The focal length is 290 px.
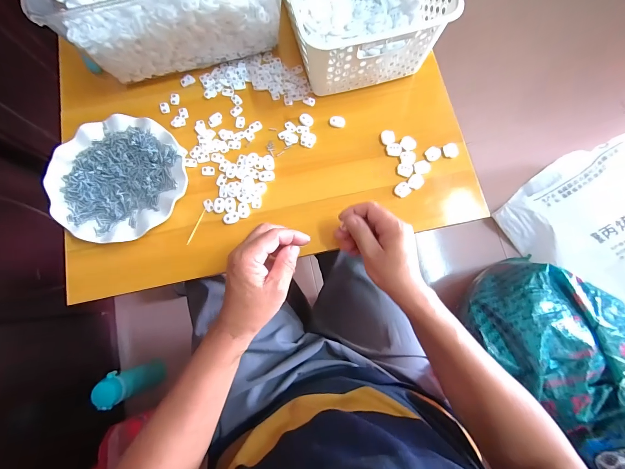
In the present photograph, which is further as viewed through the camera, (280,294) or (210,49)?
(210,49)

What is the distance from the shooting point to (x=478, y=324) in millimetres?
644

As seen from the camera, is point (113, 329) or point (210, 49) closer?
point (210, 49)

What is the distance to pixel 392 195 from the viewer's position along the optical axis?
43.0cm

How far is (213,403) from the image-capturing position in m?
0.320

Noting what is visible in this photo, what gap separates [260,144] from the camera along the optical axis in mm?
444

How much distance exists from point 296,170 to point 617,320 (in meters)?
0.734

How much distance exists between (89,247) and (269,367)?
30.0cm

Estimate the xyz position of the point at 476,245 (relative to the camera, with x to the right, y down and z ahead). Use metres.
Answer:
(0.535, 0.035, 0.960)

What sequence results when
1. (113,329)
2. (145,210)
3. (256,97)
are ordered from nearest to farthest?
(145,210) < (256,97) < (113,329)

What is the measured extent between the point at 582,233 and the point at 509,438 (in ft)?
2.818

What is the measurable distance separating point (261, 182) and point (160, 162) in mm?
144

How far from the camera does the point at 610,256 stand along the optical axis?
83.1cm

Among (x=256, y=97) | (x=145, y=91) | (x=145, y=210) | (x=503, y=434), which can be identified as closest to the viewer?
(x=503, y=434)

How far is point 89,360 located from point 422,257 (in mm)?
1019

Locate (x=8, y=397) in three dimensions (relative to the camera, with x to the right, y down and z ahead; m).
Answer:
(-0.602, 0.322, 0.584)

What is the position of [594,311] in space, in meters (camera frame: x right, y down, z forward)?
(0.599, 0.164, 0.625)

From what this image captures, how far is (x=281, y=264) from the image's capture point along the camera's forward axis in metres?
0.327

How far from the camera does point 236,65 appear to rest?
0.470 metres

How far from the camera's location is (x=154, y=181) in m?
0.418

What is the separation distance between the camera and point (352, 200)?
1.418 feet

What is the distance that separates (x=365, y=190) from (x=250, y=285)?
228 millimetres

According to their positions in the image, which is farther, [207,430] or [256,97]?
[256,97]
